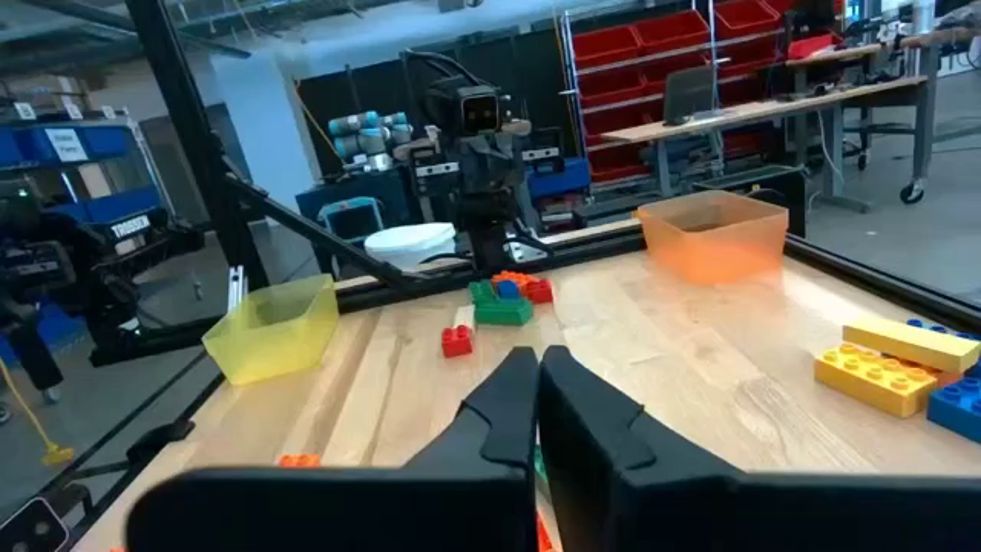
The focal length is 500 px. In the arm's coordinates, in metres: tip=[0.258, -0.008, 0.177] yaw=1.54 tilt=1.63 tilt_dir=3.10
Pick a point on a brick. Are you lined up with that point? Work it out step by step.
Brick: pixel (894, 388)
Where the gripper would land if lowered vertically: below the picture
Error right in the picture ~ 0.222 m
Error up in the picture ~ 0.195 m
Picture right, in the arm's axes = (cos(yaw), sin(yaw)) = (cos(1.54), sin(1.54)) = (0.031, 1.000)
Picture up, in the arm's axes = (-sin(yaw), cos(yaw)) = (-1.000, 0.031)
Move = error right * picture right + error up * picture up = 0.222 * (0.031, 1.000) + 0.195 * (-1.000, 0.031) = (-0.188, 0.228) m
Goal = tip + move = (0.258, -0.008) + (-0.188, 0.228) = (0.070, 0.220) m
Distance to move = sqrt((-0.188)**2 + 0.228**2) = 0.296 m
Lined up (within 0.02 m)? 0.296 >= 0.02, so no
